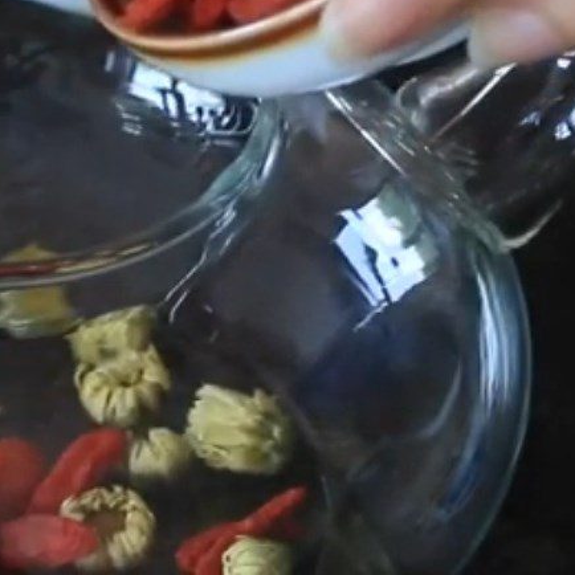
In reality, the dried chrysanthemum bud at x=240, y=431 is 1.5 centimetres wide.
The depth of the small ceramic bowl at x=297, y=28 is 35.1 centimetres.
